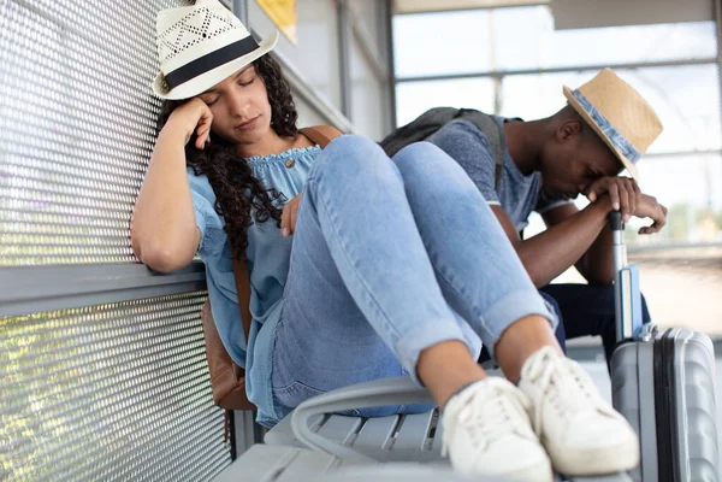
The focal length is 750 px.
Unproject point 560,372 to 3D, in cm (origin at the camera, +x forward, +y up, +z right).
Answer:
(93, -16, 25)

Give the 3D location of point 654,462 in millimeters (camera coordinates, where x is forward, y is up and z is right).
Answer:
(1481, -439, 583)

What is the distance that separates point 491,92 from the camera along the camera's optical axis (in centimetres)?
573

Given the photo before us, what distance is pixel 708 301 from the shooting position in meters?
5.61

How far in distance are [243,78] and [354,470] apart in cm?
106

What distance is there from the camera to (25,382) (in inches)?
43.2

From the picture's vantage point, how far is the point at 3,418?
104 cm

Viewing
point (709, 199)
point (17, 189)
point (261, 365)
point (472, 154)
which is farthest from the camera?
point (709, 199)

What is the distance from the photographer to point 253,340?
4.91 ft

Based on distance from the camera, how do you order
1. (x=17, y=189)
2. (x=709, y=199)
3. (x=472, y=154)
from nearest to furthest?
(x=17, y=189), (x=472, y=154), (x=709, y=199)

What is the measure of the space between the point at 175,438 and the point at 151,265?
446 mm

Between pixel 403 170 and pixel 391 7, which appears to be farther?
pixel 391 7

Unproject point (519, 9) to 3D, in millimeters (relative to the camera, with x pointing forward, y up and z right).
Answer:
(5766, 1793, 1225)

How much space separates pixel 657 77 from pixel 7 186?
5513 millimetres

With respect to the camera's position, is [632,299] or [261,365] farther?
[632,299]

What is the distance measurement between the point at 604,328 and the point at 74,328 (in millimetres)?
1693

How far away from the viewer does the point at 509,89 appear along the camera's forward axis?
18.8ft

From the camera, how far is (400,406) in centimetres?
138

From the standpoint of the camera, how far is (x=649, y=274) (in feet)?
18.6

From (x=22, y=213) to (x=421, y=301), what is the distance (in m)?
0.61

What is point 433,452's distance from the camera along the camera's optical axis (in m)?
1.08

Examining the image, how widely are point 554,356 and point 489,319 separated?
0.10 meters

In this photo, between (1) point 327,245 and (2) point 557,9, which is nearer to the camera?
(1) point 327,245
